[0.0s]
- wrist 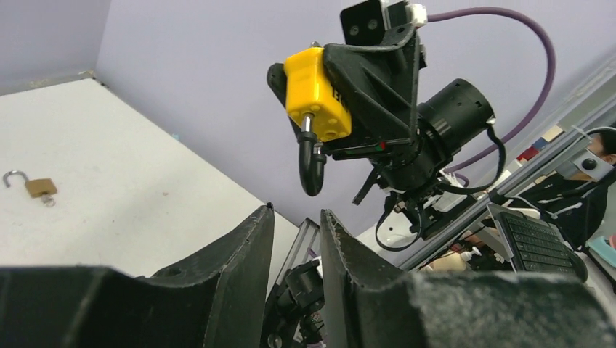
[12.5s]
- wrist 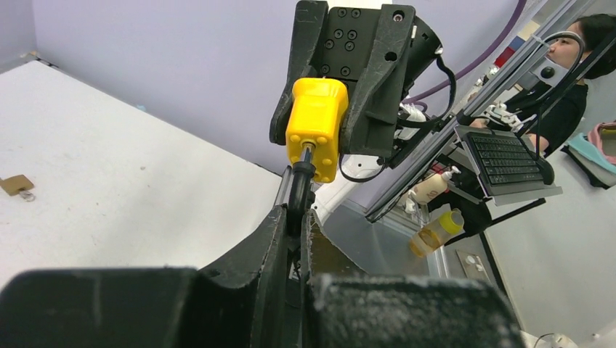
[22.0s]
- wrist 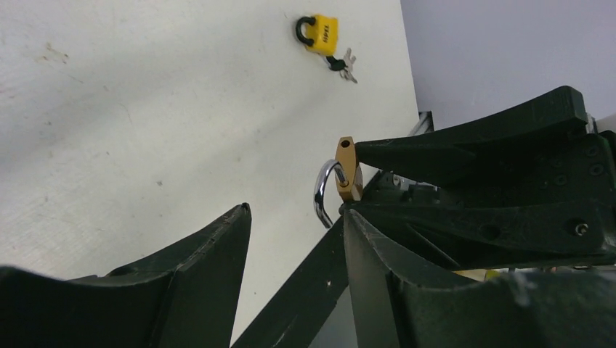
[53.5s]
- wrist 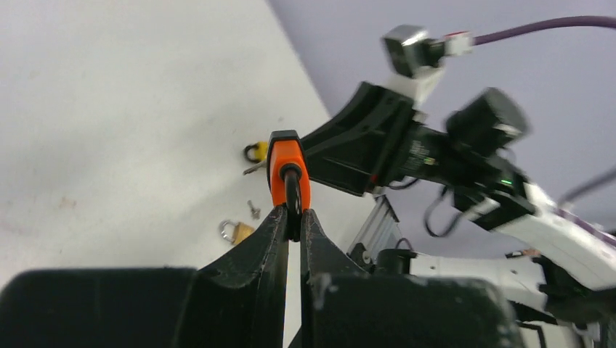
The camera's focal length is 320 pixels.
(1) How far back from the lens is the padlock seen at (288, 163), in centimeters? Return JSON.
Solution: {"estimate_cm": 15.3}
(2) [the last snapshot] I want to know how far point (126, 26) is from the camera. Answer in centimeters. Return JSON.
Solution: {"estimate_cm": 45.1}
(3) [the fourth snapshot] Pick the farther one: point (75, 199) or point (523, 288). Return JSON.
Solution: {"estimate": "point (523, 288)"}
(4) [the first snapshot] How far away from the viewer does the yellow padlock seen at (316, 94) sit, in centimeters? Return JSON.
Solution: {"estimate_cm": 16.0}
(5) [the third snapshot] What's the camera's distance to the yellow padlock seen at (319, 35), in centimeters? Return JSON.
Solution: {"estimate_cm": 40.8}
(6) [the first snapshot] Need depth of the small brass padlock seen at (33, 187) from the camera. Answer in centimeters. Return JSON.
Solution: {"estimate_cm": 54.6}
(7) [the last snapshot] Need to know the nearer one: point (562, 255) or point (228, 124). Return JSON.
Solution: {"estimate": "point (562, 255)"}
